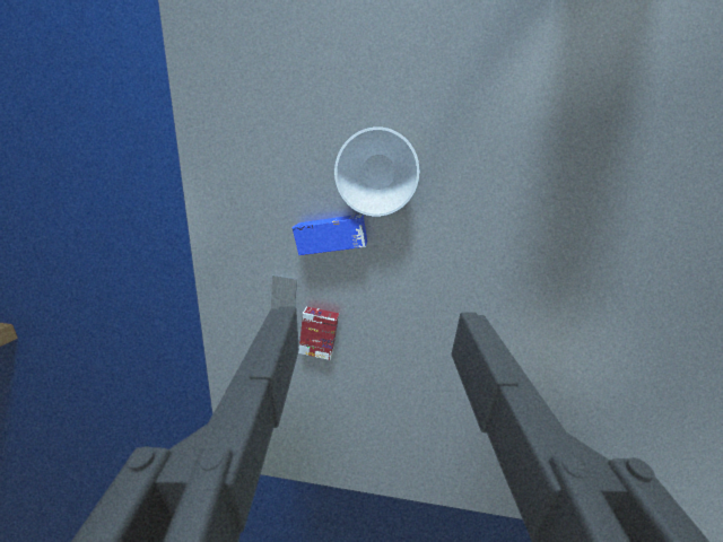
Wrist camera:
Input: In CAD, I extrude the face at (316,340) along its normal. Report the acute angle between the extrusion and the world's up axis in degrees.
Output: ~0 degrees
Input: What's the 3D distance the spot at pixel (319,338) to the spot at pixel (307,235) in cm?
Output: ~15 cm
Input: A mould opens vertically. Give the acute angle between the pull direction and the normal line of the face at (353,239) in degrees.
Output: ~0 degrees
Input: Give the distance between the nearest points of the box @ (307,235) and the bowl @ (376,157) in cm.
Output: ~1 cm
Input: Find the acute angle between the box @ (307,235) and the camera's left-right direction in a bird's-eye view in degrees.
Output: ~9 degrees
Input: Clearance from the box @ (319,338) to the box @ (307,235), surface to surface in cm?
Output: ~8 cm
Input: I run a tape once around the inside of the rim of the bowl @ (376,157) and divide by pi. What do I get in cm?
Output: ~8 cm
